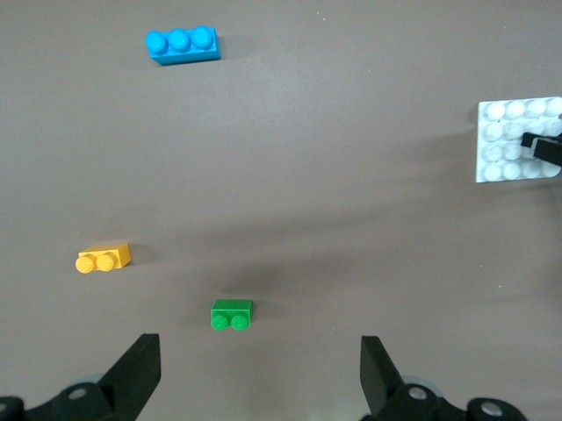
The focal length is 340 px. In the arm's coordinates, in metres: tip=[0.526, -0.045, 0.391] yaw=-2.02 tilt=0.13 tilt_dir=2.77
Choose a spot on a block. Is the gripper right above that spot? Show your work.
Block: at (178, 46)
Going straight down, the gripper lands at: (274, 198)
Gap right in the picture ≈ -0.123 m
Gap up in the picture ≈ 0.221 m
Picture right, in the arm's axes = (cos(yaw), sin(yaw)) = (cos(-2.02), sin(-2.02)) = (-0.434, -0.901)
Picture up, in the arm's axes = (-sin(yaw), cos(yaw)) = (0.901, -0.434)
Move = gap right × picture right + gap up × picture up = -0.123 × (-0.434, -0.901) + 0.221 × (0.901, -0.434) = (0.253, 0.015) m
Target = tip + move = (0.526, -0.045) + (0.253, 0.015) = (0.779, -0.030) m
Distance to move = √(0.253² + 0.015²) = 0.253 m
Lined up (within 0.02 m)? 0.253 ≥ 0.02, so no
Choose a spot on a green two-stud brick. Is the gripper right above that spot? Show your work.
Green two-stud brick: at (233, 313)
Going straight down, the gripper lands at: (274, 198)
Gap right in the picture ≈ -0.070 m
Gap up in the picture ≈ -0.178 m
Picture right, in the arm's axes = (cos(yaw), sin(yaw)) = (cos(-2.02), sin(-2.02)) = (-0.434, -0.901)
Picture up, in the arm's axes = (-sin(yaw), cos(yaw)) = (0.901, -0.434)
Move = gap right × picture right + gap up × picture up = -0.070 × (-0.434, -0.901) + (-0.178) × (0.901, -0.434) = (-0.130, 0.140) m
Target = tip + move = (0.526, -0.045) + (-0.130, 0.140) = (0.396, 0.095) m
Distance to move = √((-0.130)² + 0.140²) = 0.191 m
Lined up (within 0.02 m)? 0.191 ≥ 0.02, so no
